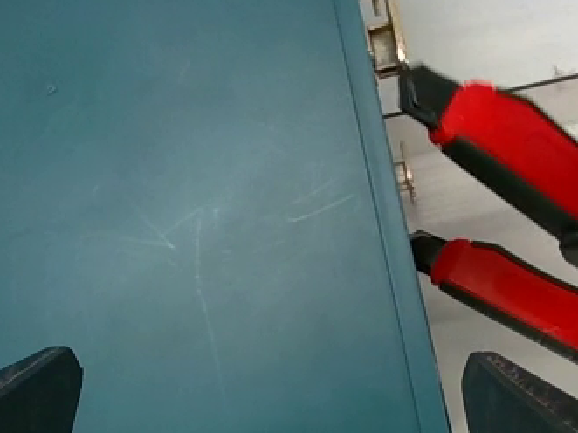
The cutters at x=547, y=189 is positioned to the gripper's right.
The cutters at x=547, y=189 has a depth from the camera of 24 cm.
